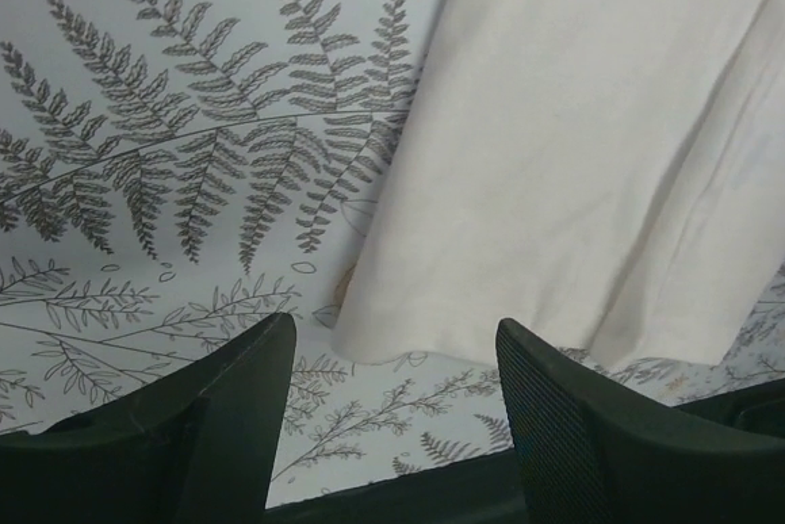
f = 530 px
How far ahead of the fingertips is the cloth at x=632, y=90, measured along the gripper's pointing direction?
About 4.1 in.
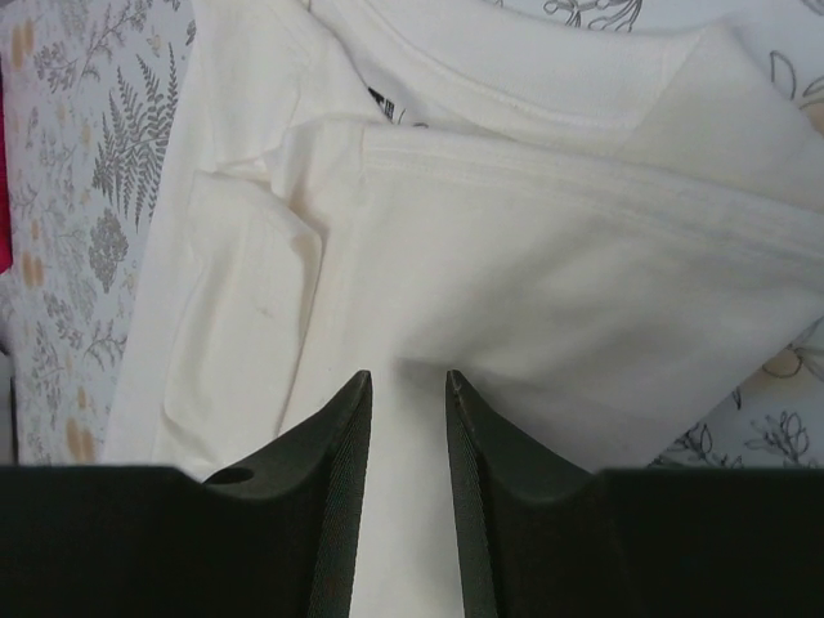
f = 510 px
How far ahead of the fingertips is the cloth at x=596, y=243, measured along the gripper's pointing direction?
About 0.4 in.
